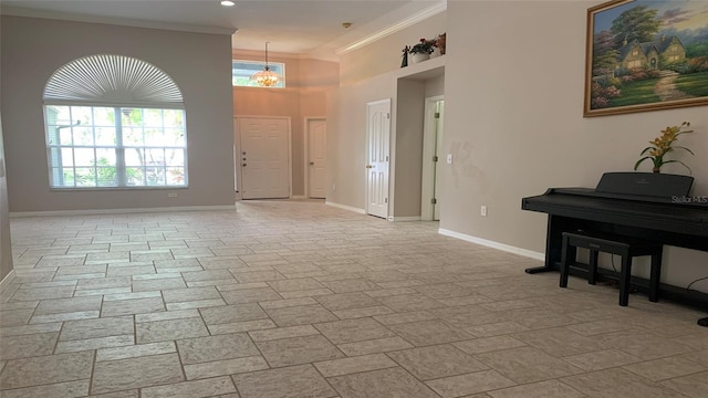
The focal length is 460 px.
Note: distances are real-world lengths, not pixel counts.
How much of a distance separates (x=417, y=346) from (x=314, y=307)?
0.84 meters

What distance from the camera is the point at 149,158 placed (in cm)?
790

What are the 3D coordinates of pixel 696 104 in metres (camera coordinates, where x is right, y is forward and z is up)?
(2.33, 3.12, 0.64)

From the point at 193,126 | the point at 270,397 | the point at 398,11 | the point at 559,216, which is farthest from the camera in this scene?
the point at 193,126

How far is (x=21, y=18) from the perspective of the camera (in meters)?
6.93

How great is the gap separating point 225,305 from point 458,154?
137 inches

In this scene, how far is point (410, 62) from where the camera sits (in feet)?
21.7

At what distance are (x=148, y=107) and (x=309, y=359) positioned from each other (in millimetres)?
6866

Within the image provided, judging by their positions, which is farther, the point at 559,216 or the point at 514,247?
the point at 514,247

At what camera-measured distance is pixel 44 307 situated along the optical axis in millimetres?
2965

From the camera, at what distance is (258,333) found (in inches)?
102

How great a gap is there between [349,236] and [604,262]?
113 inches

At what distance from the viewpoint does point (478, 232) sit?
5.28 m

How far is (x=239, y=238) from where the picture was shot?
18.0 ft

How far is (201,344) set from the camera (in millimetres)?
2432

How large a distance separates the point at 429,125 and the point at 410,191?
1.06m

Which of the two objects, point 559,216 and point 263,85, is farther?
point 263,85

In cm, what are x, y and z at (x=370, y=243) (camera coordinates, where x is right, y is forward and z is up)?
(18, 523, -51)

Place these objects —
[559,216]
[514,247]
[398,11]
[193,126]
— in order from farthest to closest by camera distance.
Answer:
[193,126] > [398,11] > [514,247] > [559,216]

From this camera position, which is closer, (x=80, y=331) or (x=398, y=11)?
(x=80, y=331)

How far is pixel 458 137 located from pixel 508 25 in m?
1.35

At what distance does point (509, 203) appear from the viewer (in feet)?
15.8

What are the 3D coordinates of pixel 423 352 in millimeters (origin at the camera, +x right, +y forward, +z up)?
(356, 2361, -789)
